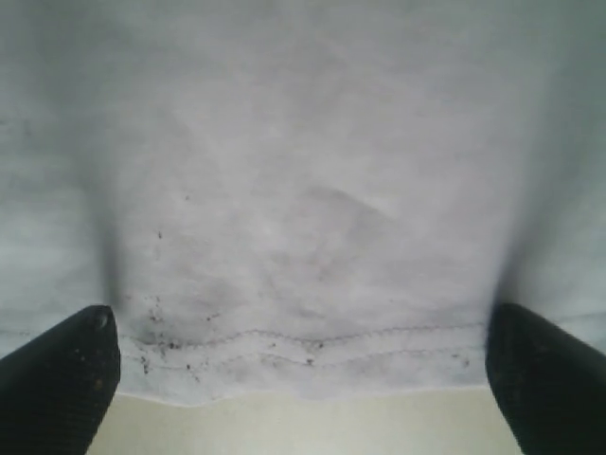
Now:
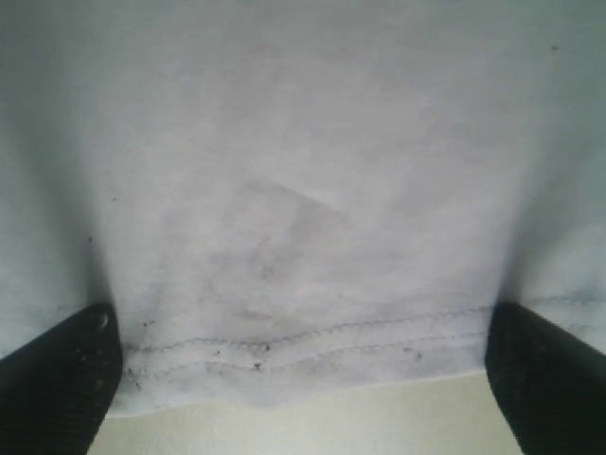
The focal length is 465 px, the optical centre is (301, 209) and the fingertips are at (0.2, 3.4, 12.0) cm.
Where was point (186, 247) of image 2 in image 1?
[249, 246]
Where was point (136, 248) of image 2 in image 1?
[204, 245]
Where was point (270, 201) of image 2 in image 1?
[329, 206]
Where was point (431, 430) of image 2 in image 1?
[475, 438]
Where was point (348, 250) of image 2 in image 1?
[401, 257]
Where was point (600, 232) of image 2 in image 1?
out of view
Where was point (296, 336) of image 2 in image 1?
[348, 336]
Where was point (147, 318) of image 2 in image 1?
[210, 311]
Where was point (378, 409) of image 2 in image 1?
[424, 412]
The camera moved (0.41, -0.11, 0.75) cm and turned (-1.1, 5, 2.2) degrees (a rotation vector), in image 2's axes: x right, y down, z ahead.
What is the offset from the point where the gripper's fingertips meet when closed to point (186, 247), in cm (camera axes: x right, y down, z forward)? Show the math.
Match in image 1: (249, 246)
Lens distortion: small
Corrected for the turn = (249, 246) rotated by (1.1, -5, -2.2) degrees = (209, 240)
Parallax in x = 209 − 186 = 23 px
Pixels from centre = 209 − 301 = -92 px
Depth = (focal length × move right − pixels from centre × move ahead) ÷ parallax = (465 × 0.41 − (-92) × 0.75) ÷ 23 = (190.65 − (-69)) ÷ 23 = 259.65 ÷ 23 = 11.3 cm
Right of the camera = (x − centre x) × depth ÷ focal length = (186 − 301) × 11.3 ÷ 465 = -2.8 cm
Down from the camera = (y − centre y) × depth ÷ focal length = (247 − 209) × 11.3 ÷ 465 = 0.9 cm
Offset = (right, down, depth) − fingertips = (-2.8, 0.9, 11.3) − (0.2, 3.4, 12.0) = (-3.0, -2.5, -0.7) cm
If I closed now, would that point be between the fingertips? no
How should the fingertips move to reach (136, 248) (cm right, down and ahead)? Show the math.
Match in image 1: (204, 245)
Lens distortion: small
Corrected for the turn = (204, 245) rotated by (1.1, -5, -2.2) degrees = (162, 241)
Parallax in x = 162 − 136 = 26 px
Pixels from centre = 162 − 301 = -139 px
Depth = (focal length × move right − pixels from centre × move ahead) ÷ parallax = (465 × 0.41 − (-139) × 0.75) ÷ 26 = (190.65 − (-104.25)) ÷ 26 = 294.9 ÷ 26 = 11.3 cm
Right of the camera = (x − centre x) × depth ÷ focal length = (136 − 301) × 11.3 ÷ 465 = -4.0 cm
Down from the camera = (y − centre y) × depth ÷ focal length = (248 − 209) × 11.3 ÷ 465 = 0.9 cm
Offset = (right, down, depth) − fingertips = (-4.0, 0.9, 11.3) − (0.2, 3.4, 12.0) = (-4.2, -2.5, -0.7) cm
If I closed now, would that point be between the fingertips? no
